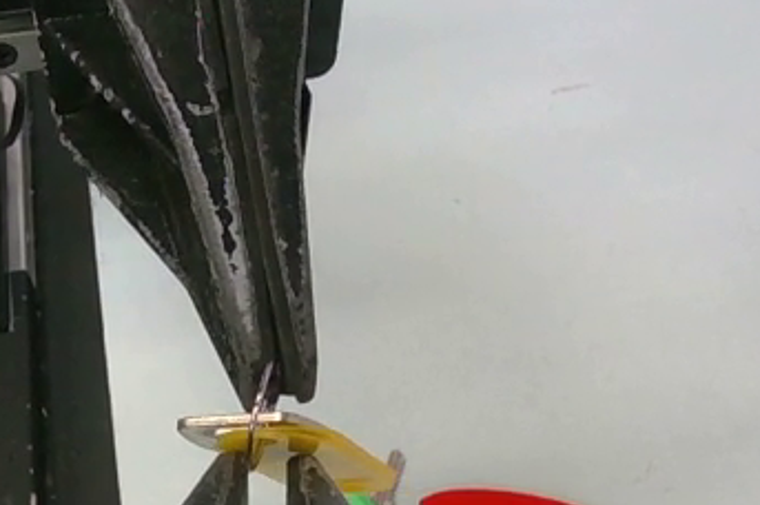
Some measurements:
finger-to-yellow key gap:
1.1cm.
